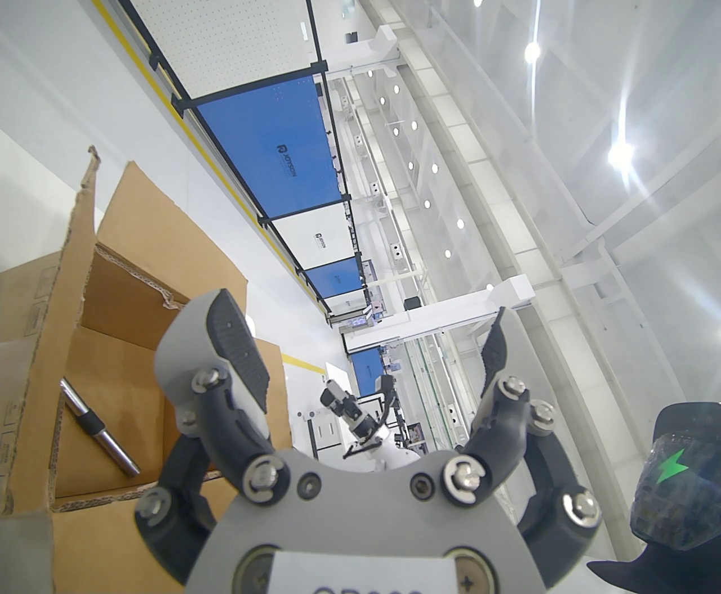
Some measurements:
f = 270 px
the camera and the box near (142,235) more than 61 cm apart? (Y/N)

N

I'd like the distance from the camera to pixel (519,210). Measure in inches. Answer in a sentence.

The camera sees pixel (519,210) at a depth of 215.3 in.

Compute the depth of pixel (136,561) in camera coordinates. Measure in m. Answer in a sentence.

The estimated depth of pixel (136,561) from the camera is 0.201 m.

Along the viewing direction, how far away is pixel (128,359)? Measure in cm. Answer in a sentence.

The camera sees pixel (128,359) at a depth of 42.8 cm.

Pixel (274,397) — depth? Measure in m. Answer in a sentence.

In this image, the depth of pixel (274,397) is roughly 0.535 m.

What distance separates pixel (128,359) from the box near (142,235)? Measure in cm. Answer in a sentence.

The box near (142,235) lies at a distance from pixel (128,359) of about 24.8 cm.

